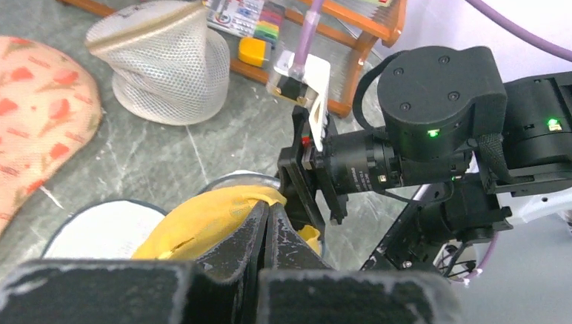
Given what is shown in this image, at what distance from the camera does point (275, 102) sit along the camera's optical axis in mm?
542

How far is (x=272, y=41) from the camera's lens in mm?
561

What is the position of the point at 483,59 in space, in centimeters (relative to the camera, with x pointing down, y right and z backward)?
(-6.0, 11.6, -18.8)

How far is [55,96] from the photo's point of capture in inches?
15.49

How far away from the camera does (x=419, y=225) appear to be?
0.498m

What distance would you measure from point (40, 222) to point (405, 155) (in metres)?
0.407

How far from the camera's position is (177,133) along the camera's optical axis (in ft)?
1.532

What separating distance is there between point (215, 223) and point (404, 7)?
44.5 centimetres

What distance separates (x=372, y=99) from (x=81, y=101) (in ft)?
1.553

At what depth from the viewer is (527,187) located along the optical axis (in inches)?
9.11

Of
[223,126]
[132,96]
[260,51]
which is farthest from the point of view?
[260,51]

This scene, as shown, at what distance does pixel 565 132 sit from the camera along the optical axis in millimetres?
218

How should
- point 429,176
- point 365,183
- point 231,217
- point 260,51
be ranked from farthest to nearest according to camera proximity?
point 260,51, point 365,183, point 429,176, point 231,217

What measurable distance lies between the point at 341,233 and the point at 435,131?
311 millimetres

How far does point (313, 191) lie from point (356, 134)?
0.062 m

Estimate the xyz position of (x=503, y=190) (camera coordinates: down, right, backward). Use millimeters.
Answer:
(22, 164, -239)

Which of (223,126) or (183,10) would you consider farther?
(223,126)

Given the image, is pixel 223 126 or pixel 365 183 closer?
pixel 365 183

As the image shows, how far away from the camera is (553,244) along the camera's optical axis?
0.594 meters

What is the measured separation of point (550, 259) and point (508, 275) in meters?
0.115

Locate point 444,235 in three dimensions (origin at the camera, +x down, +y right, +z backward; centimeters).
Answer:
(10.7, 23.2, -46.2)

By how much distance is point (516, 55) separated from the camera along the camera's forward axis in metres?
0.559

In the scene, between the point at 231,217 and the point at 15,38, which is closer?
the point at 231,217
